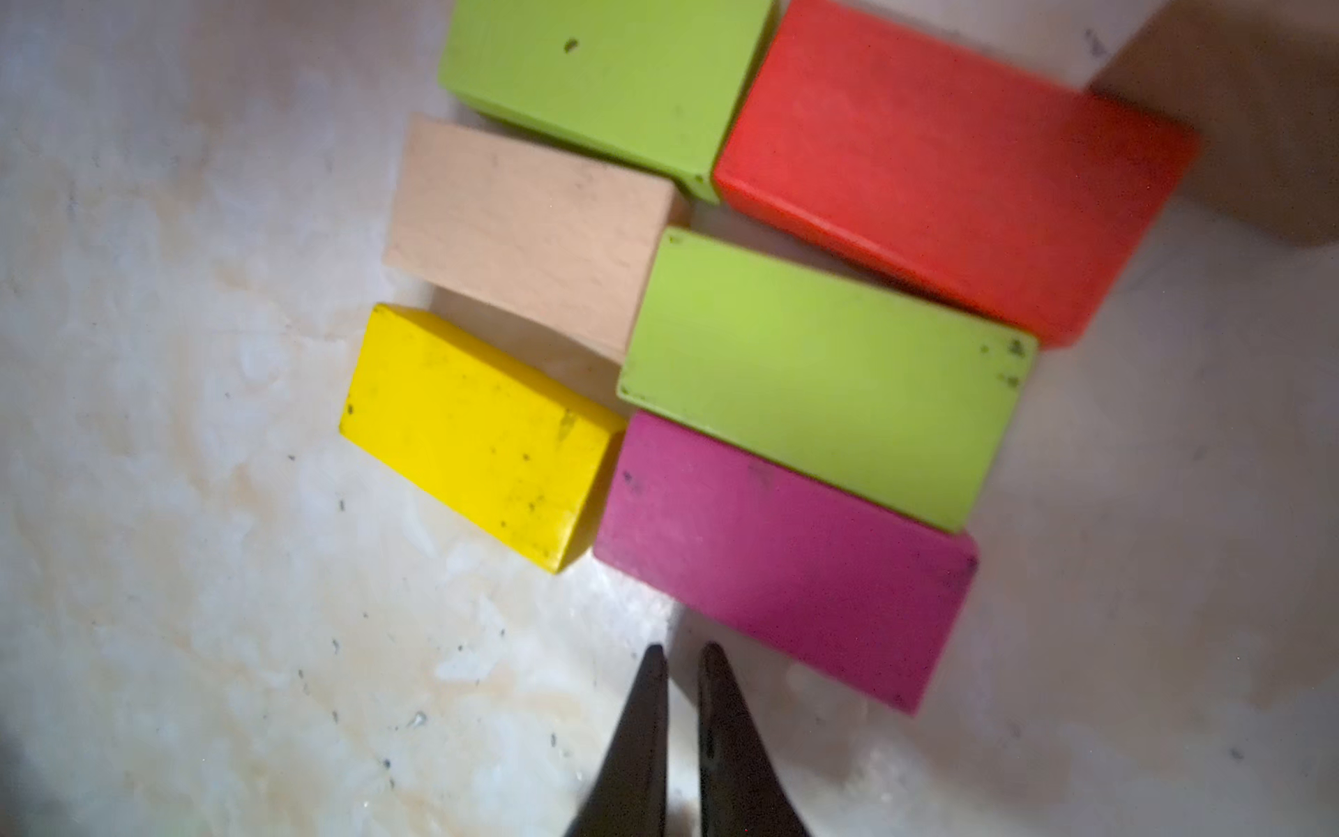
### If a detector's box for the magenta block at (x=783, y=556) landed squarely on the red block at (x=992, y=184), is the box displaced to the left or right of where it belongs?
right

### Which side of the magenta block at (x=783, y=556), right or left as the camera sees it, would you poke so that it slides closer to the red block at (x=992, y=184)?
left

